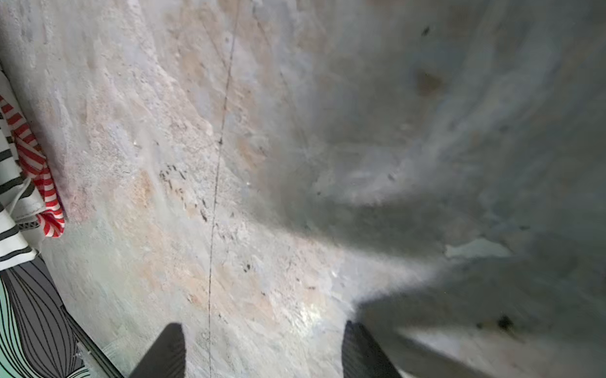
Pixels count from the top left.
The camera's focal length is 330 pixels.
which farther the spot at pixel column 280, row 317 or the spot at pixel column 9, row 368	spot at pixel column 9, row 368
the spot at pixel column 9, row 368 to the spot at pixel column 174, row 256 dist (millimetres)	585
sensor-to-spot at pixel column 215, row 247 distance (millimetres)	136
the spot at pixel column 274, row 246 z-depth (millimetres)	111
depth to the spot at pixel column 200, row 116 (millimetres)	105
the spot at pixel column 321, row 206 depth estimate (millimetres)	90
